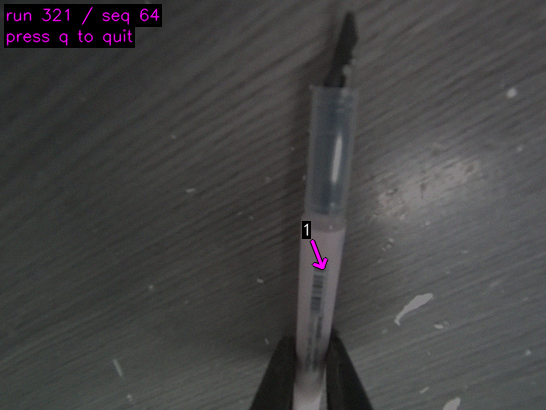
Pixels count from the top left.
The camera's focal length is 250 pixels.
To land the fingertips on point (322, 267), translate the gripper 0.5 cm to the right, 4.3 cm up and 0.6 cm back.
